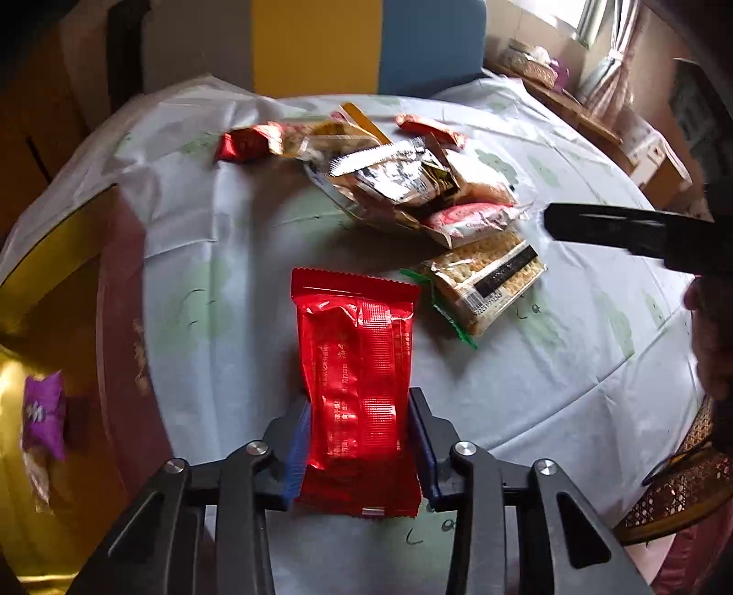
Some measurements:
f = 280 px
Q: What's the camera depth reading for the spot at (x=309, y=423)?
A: 9.7 centimetres.
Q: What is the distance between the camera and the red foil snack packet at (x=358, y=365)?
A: 11.2 centimetres.
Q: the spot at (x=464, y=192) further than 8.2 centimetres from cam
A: Yes.
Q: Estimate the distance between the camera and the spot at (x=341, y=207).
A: 18.6 centimetres.
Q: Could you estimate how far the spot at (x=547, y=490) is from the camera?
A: 5.2 centimetres.
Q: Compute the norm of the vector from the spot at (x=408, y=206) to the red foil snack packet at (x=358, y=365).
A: 11.3 centimetres.
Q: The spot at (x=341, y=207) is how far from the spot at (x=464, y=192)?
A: 9.8 centimetres.
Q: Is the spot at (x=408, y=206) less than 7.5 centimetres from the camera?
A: No.
